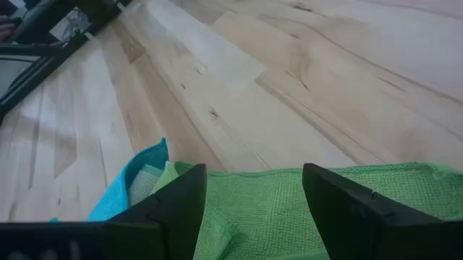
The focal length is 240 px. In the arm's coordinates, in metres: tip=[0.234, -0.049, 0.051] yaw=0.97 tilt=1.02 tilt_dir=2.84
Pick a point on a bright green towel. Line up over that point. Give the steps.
Bright green towel: pixel (257, 227)
Spot straight below the gripper: (288, 206)
Error right in the image ≈ -0.020 m
Error up in the image ≈ -0.013 m
Image right, in the arm's axes = (cos(yaw), sin(yaw)) = (cos(0.97), sin(0.97)) = (0.565, 0.825)
Image up, in the arm's axes = (-sin(yaw), cos(yaw)) = (-0.825, 0.565)
Move = error right × image right + error up × image up = -0.020 × (0.565, 0.825) + (-0.013) × (-0.825, 0.565) = (-0.001, -0.024) m
Target = tip + move = (0.234, -0.049) + (-0.001, -0.024) = (0.233, -0.073) m
Length of the move = √((-0.001)² + (-0.024)²) = 0.024 m
Lined up to begin with (within 0.02 m)? 0.024 ≥ 0.02, so no
